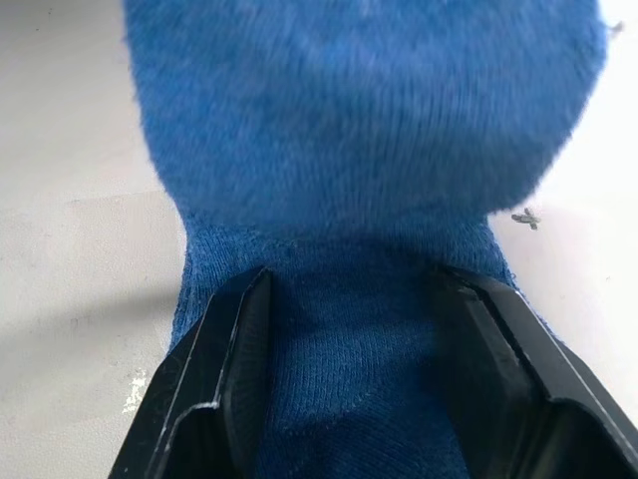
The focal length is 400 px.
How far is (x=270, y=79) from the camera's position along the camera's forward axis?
0.06 meters

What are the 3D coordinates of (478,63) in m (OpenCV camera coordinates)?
(0.026, -0.027, 0.061)

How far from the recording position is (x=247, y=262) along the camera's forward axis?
0.10m

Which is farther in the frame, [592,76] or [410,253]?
[410,253]

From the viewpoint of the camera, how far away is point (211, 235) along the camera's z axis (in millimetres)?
99

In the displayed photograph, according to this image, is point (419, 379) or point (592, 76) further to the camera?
point (419, 379)

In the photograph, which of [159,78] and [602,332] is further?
[602,332]

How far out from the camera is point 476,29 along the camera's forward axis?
0.06m

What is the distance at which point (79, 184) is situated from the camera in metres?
0.11

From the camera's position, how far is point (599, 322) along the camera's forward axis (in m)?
0.10

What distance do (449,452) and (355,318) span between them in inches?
1.33

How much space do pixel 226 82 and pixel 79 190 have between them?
66 millimetres

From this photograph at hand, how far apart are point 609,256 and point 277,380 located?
0.10 meters

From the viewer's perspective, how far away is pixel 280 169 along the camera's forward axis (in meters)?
0.07

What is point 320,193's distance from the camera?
78mm

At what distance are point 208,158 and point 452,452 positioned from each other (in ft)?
0.26

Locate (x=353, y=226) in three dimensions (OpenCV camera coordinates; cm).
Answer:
(0.9, -0.3, 8.8)

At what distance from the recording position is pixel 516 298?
0.07 m

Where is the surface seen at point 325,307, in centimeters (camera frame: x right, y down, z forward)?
(0.3, 1.7, 9.5)

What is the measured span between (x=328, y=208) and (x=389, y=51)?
0.107ft

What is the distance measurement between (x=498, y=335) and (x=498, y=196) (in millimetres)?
28
